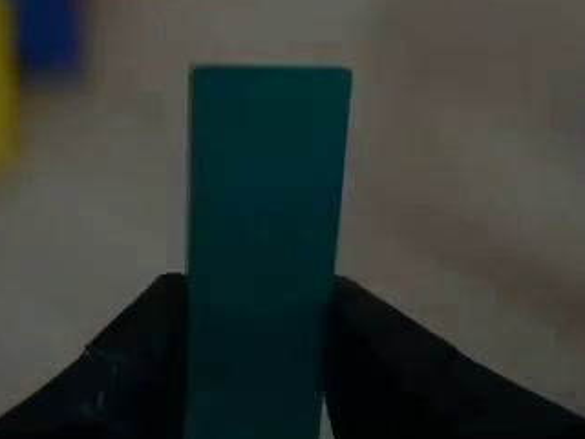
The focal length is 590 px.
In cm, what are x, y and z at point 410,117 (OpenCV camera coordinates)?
(4.2, -3.8, 22.7)

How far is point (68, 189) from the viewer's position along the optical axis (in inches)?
8.61

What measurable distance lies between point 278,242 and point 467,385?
0.114 ft

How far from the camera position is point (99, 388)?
62 mm

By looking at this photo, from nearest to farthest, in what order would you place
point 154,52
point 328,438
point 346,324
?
point 346,324
point 328,438
point 154,52

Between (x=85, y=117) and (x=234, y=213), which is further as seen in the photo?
(x=85, y=117)

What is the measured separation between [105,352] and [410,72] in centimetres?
18.6

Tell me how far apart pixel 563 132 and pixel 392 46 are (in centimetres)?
6.8

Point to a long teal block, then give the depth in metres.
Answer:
(271, 213), 0.091 metres

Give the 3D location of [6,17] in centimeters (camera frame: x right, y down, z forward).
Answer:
(-11.2, -7.9, 21.6)

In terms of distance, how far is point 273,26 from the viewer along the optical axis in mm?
231

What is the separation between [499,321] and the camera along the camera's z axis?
0.707 feet

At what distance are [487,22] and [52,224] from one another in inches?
7.15

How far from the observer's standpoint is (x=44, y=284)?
21.3 centimetres

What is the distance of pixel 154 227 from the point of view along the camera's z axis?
0.22 metres

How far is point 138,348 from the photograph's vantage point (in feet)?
0.24

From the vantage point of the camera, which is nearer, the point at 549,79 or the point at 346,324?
the point at 346,324

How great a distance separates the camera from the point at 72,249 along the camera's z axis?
21.5 cm
